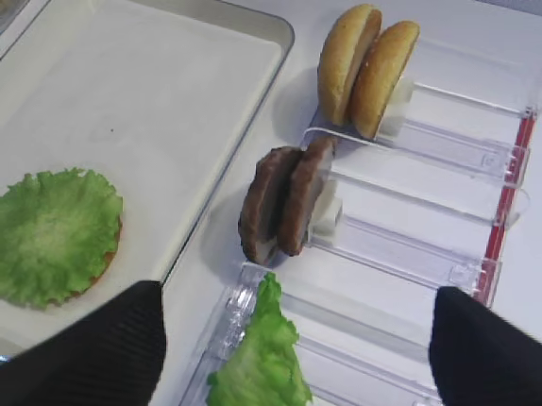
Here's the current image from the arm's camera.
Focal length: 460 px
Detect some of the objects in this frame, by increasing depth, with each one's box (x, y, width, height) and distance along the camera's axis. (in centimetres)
brown burger patty: [278, 137, 58, 119], 28.2 cm
brown burger patty: [238, 146, 66, 118], 28.9 cm
green lettuce leaf: [0, 168, 123, 141], 36.5 cm
white tray: [0, 0, 293, 347], 43.5 cm

